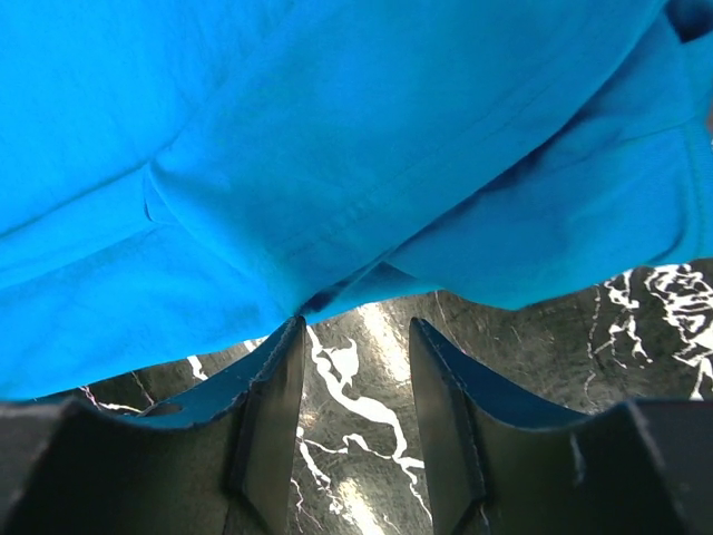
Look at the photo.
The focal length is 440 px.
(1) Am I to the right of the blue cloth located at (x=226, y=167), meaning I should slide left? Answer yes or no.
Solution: Yes
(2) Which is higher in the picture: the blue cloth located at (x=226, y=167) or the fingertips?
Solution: In the picture, the blue cloth located at (x=226, y=167) appears higher than the fingertips.
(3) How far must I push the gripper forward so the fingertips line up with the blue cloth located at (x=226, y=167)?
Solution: To be level with the blue cloth located at (x=226, y=167), the gripper must still advance 55 mm.
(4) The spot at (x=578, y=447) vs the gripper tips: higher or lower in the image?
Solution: The spot at (x=578, y=447) is lower in the image.
